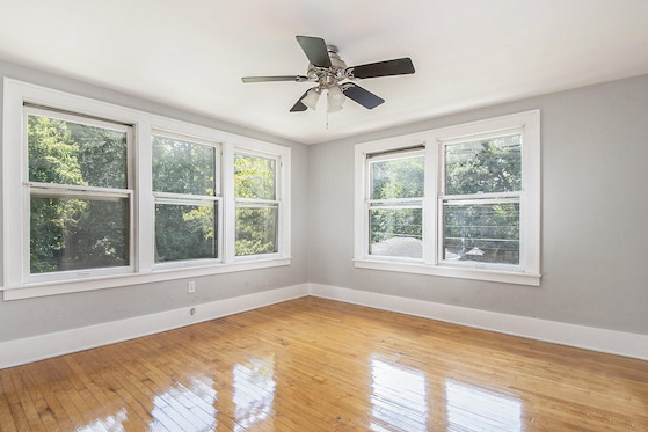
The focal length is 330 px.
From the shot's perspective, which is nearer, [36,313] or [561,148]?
[36,313]

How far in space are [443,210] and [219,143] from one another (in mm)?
2989

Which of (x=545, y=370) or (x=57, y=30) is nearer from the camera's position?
(x=57, y=30)

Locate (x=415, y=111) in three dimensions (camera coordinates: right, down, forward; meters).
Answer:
(1.08, -1.24, 4.01)

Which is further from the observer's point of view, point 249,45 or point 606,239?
point 606,239

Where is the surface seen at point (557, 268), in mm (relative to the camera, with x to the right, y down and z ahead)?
(2347, 526, 3489)

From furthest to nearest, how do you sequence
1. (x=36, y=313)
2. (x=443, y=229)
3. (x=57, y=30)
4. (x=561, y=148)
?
(x=443, y=229)
(x=561, y=148)
(x=36, y=313)
(x=57, y=30)

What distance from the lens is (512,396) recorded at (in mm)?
2401

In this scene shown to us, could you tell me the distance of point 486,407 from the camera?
7.41 feet

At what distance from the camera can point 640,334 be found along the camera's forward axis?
10.2 feet

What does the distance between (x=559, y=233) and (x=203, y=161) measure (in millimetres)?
4048

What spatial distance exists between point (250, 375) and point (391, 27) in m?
2.78

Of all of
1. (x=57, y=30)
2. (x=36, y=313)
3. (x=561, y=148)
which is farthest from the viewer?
(x=561, y=148)

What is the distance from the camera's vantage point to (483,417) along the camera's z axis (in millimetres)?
2140

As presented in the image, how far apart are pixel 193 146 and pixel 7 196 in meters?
1.85

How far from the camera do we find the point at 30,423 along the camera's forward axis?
1.94m

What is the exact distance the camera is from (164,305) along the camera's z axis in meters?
3.67

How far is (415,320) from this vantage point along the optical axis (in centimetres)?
421

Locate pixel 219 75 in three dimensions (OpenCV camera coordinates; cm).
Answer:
(-95, -127, 297)

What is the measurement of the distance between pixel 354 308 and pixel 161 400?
2.93 m

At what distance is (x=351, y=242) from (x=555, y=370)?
111 inches

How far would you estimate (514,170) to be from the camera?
12.5 ft

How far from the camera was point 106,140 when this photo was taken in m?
3.32
